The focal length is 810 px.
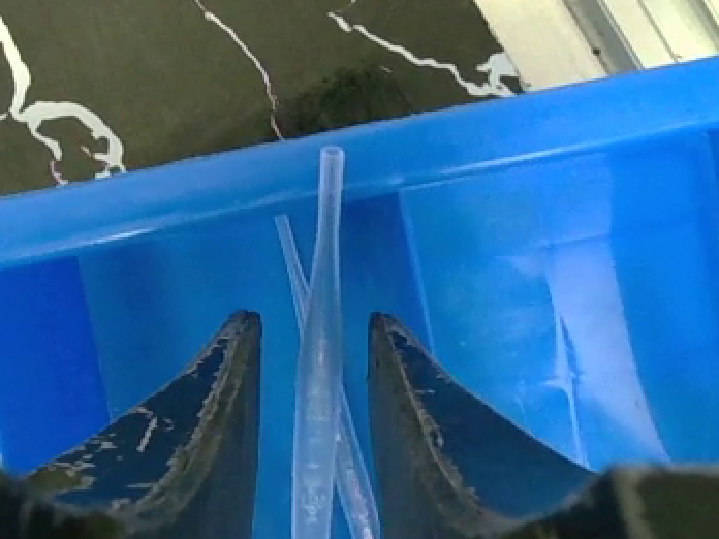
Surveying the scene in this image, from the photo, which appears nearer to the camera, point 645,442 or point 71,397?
point 71,397

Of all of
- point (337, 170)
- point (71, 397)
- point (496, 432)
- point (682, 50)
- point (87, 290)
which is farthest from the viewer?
point (682, 50)

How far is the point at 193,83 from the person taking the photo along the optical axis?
205mm

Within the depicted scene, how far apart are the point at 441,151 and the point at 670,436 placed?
126 mm

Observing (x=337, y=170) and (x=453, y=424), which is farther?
(x=337, y=170)

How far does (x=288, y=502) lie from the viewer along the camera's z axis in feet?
0.691

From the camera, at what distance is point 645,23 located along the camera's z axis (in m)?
0.225

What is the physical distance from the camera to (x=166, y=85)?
0.205 m

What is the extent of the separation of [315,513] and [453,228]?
80 millimetres

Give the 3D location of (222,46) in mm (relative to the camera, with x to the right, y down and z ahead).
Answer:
(-35, -57, 204)

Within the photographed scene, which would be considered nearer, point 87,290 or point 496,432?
point 496,432

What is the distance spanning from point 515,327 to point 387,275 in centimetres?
3.5

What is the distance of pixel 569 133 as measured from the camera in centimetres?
12.2

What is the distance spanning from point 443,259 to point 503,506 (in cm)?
14.0

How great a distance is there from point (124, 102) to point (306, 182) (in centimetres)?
10.2

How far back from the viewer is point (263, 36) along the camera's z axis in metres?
0.204

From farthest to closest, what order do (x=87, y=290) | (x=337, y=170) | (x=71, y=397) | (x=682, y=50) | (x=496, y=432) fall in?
1. (x=682, y=50)
2. (x=87, y=290)
3. (x=71, y=397)
4. (x=337, y=170)
5. (x=496, y=432)

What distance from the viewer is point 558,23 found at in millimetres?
221

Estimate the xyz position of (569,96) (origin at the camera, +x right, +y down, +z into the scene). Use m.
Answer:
(0.031, -0.026, 0.122)

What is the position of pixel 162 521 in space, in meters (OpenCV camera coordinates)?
(-0.014, 0.018, 0.059)

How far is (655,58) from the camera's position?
8.86 inches

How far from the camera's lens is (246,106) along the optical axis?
205 millimetres

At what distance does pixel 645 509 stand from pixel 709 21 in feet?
0.748
